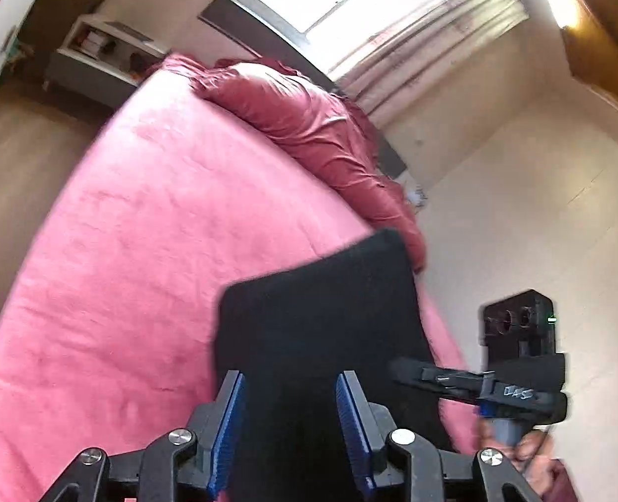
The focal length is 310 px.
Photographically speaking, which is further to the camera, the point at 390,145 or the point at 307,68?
the point at 390,145

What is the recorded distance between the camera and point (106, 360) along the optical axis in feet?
0.682

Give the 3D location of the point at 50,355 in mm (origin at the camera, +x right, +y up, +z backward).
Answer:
(-209, -76, -170)

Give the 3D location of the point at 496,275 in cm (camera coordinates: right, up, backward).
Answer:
(133.7, -12.6, -189.2)

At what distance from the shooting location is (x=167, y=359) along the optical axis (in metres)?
0.255

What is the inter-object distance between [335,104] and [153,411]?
1.487 metres

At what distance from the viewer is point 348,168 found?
1.315m

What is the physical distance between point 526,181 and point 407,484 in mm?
2717

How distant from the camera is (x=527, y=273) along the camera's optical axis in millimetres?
1727

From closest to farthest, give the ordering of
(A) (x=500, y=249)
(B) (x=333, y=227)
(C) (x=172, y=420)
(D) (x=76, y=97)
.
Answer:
(C) (x=172, y=420)
(B) (x=333, y=227)
(D) (x=76, y=97)
(A) (x=500, y=249)

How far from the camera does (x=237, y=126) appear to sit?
0.938 metres

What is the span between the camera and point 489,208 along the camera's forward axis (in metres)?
2.168

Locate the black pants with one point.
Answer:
(316, 341)

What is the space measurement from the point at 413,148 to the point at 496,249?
3.384 ft

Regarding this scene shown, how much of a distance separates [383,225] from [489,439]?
137.9 cm

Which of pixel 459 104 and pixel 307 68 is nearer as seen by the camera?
pixel 307 68

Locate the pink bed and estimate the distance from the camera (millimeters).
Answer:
(138, 228), 340 millimeters

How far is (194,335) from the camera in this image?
0.299m

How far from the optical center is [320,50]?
1670 mm
